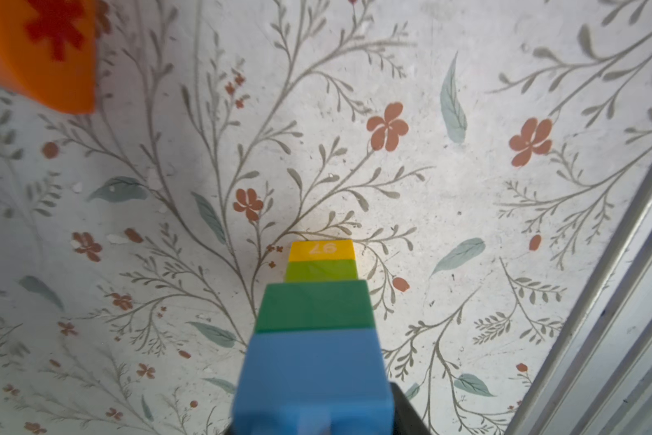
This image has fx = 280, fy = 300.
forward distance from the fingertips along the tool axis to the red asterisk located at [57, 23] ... 5.1 cm
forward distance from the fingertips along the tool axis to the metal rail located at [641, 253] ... 5.9 cm
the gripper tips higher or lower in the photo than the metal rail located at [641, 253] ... Lower
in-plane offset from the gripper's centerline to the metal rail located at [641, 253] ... Right: 15.6 cm, up: 2.0 cm
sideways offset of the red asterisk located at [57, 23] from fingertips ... Left: 9.3 cm
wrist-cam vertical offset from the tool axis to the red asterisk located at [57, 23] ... Up: 10.8 cm
